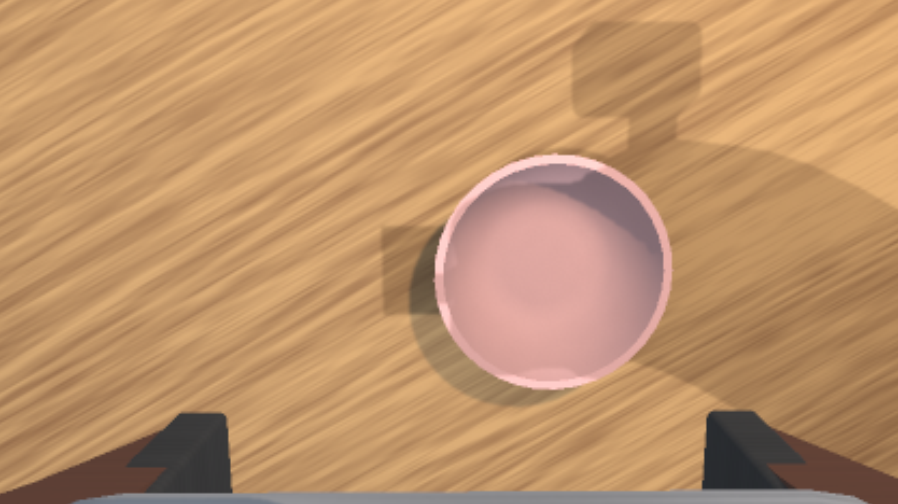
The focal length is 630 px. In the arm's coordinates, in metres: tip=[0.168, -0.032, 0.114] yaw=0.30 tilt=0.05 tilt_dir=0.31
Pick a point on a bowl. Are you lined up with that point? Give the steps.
Bowl: pixel (554, 272)
Where the gripper would land: (450, 300)
Offset right in the picture ≈ 0.040 m
Offset up in the picture ≈ 0.004 m
Picture right, in the arm's axes = (cos(yaw), sin(yaw)) = (cos(0.30), sin(0.30)) = (0.955, 0.296)
Picture up, in the arm's axes = (-sin(yaw), cos(yaw)) = (-0.296, 0.955)
Move = offset right * picture right + offset up * picture up = 0.040 * (0.955, 0.296) + 0.004 * (-0.296, 0.955) = (0.037, 0.016) m
Goal = tip + move = (0.168, -0.032) + (0.037, 0.016) = (0.205, -0.016) m
Length of the move = sqrt(0.037^2 + 0.016^2) = 0.040 m
Lined up (within 0.02 m)? 0.040 >= 0.02, so no
